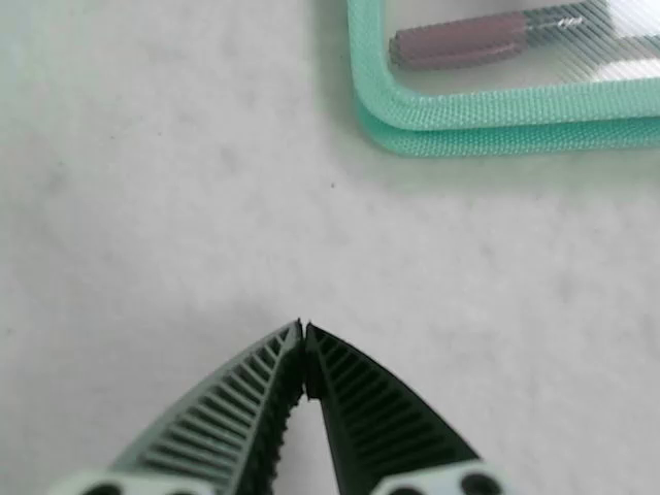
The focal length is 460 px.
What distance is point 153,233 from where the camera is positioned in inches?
8.16

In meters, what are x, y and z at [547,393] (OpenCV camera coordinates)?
(0.084, 0.056, 0.181)

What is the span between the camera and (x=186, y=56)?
211 millimetres

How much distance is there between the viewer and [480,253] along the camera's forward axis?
0.621 ft

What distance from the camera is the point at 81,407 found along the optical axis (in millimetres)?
203

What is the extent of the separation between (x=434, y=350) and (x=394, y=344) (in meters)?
0.016

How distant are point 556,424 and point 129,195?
0.661 ft

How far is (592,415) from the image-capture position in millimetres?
178

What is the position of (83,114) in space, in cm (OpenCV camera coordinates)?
(-11.4, -6.2, 21.5)

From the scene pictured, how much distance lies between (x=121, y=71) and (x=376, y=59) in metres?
0.118

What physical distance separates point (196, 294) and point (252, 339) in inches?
1.25

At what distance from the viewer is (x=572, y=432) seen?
7.02 inches

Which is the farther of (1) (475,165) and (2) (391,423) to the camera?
(1) (475,165)

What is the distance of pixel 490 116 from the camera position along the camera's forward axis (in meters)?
0.172

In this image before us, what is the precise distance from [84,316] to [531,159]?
0.664 ft

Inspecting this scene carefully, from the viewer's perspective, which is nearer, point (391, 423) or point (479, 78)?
point (391, 423)

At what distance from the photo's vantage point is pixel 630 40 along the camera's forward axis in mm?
174

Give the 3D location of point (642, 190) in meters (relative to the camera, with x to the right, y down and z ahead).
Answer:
(0.121, -0.023, 0.182)

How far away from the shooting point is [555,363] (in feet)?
0.597

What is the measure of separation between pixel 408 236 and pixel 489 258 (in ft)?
0.109
